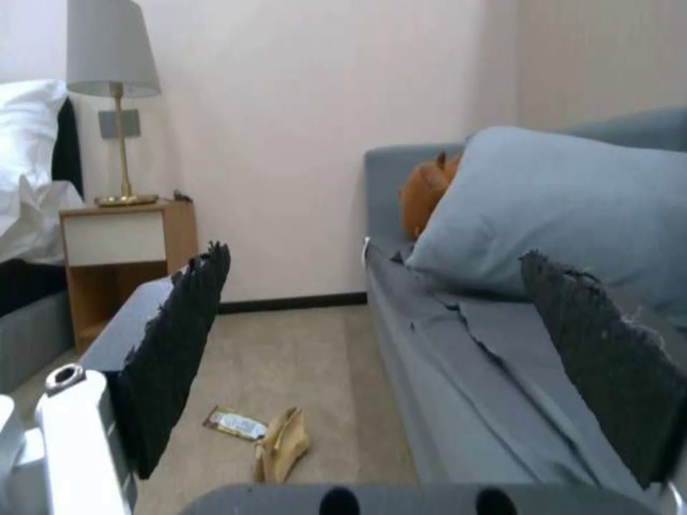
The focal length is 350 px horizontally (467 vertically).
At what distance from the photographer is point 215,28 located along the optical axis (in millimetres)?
1595

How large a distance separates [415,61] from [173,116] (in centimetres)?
116.2

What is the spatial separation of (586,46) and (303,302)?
140.8 cm

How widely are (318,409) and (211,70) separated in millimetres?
1281

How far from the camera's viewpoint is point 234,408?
102.5cm

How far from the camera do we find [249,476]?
2.583 ft

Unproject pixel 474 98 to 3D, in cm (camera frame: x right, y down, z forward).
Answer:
(63.3, -58.6, 169.0)

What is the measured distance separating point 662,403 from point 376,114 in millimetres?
1700

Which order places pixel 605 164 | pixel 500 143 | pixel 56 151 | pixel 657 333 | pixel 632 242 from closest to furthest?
1. pixel 657 333
2. pixel 632 242
3. pixel 605 164
4. pixel 500 143
5. pixel 56 151

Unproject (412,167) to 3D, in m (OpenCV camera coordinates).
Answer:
(0.306, -0.308, 1.570)

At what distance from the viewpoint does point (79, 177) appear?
1.605 metres

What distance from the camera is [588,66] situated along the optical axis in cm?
125.0

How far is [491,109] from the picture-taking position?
1.701 meters

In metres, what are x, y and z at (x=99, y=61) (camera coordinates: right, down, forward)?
(-0.902, -0.544, 1.273)

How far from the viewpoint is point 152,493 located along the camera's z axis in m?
0.758

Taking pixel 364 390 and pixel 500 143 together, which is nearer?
pixel 500 143

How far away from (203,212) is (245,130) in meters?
0.361

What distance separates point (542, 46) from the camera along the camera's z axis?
1.500 meters

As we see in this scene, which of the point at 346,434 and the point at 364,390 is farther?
the point at 364,390

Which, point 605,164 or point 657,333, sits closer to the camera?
point 657,333

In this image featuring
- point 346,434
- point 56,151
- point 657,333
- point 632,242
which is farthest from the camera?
point 56,151

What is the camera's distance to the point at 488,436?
1.156 ft

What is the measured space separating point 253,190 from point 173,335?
1.678 metres
